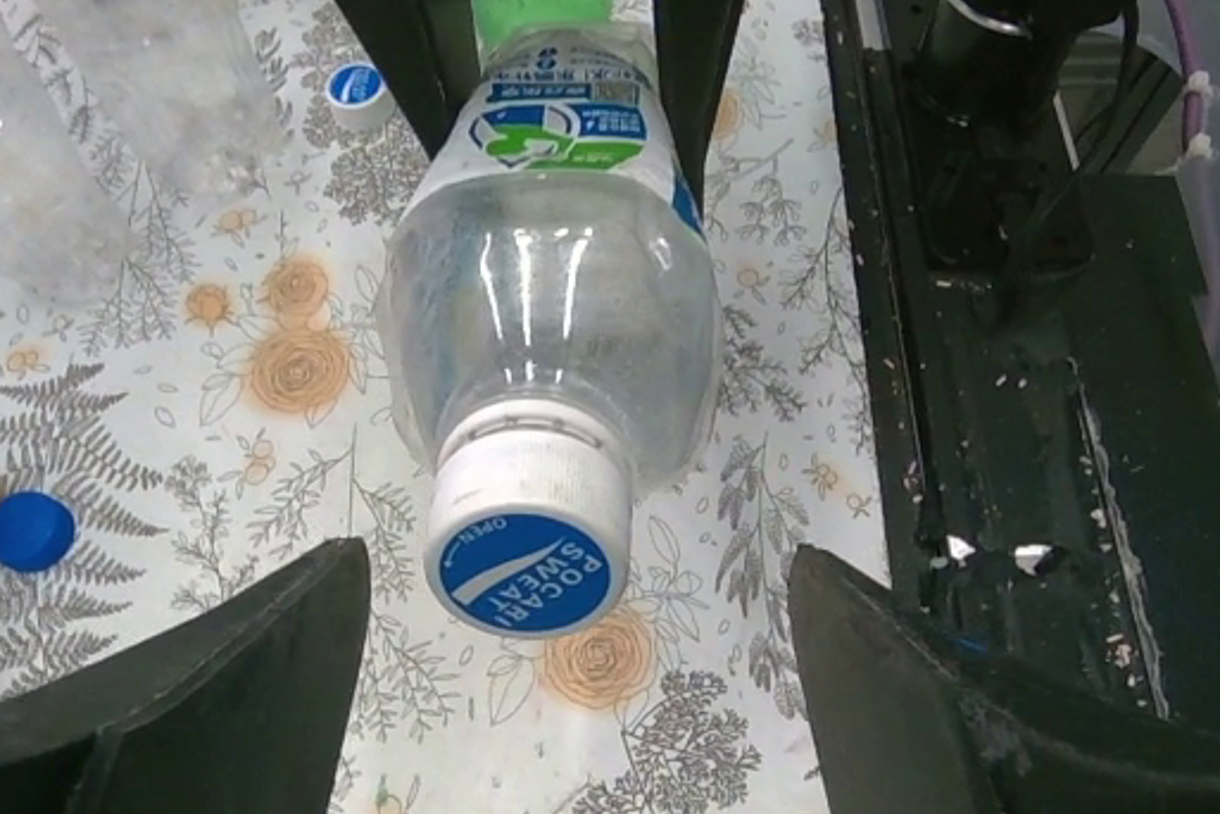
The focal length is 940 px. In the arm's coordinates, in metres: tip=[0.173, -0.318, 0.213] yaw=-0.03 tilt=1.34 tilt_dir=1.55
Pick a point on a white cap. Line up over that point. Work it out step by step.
White cap: at (529, 527)
Going straight down, the gripper lands at: (579, 566)
Gap right in the image ~ -0.006 m
Gap up in the image ~ -0.002 m
Image right, in the arm's axes = (cos(yaw), sin(yaw)) = (cos(-0.03), sin(-0.03)) = (1.000, -0.030)
Image up, in the arm's axes = (-sin(yaw), cos(yaw)) = (0.030, 1.000)
Move = gap right * image right + gap up * image up = -0.006 * (1.000, -0.030) + (-0.002) * (0.030, 1.000) = (-0.006, -0.002) m
Target = tip + move = (0.173, -0.318) + (-0.006, -0.002) = (0.167, -0.320) m
Length of the move = sqrt((-0.006)**2 + (-0.002)**2) = 0.006 m
Lined up to begin with (within 0.02 m)? 0.006 < 0.02, so yes
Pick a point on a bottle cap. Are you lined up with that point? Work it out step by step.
Bottle cap: at (360, 98)
Going straight down, the gripper lands at: (579, 566)
Gap right in the image ~ -0.112 m
Gap up in the image ~ 0.291 m
Image right, in the arm's axes = (cos(yaw), sin(yaw)) = (cos(-0.03), sin(-0.03)) = (1.000, -0.030)
Image up, in the arm's axes = (-sin(yaw), cos(yaw)) = (0.030, 1.000)
Move = gap right * image right + gap up * image up = -0.112 * (1.000, -0.030) + 0.291 * (0.030, 1.000) = (-0.103, 0.294) m
Target = tip + move = (0.173, -0.318) + (-0.103, 0.294) = (0.070, -0.024) m
Length of the move = sqrt((-0.103)**2 + 0.294**2) = 0.312 m
Lined up (within 0.02 m)? 0.312 >= 0.02, so no
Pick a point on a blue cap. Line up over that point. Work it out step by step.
Blue cap: at (27, 529)
Going straight down, the gripper lands at: (579, 566)
Gap right in the image ~ -0.221 m
Gap up in the image ~ 0.081 m
Image right, in the arm's axes = (cos(yaw), sin(yaw)) = (cos(-0.03), sin(-0.03)) = (1.000, -0.030)
Image up, in the arm's axes = (-sin(yaw), cos(yaw)) = (0.030, 1.000)
Move = gap right * image right + gap up * image up = -0.221 * (1.000, -0.030) + 0.081 * (0.030, 1.000) = (-0.219, 0.088) m
Target = tip + move = (0.173, -0.318) + (-0.219, 0.088) = (-0.046, -0.230) m
Length of the move = sqrt((-0.219)**2 + 0.088**2) = 0.236 m
Lined up to begin with (within 0.02 m)? 0.236 >= 0.02, so no
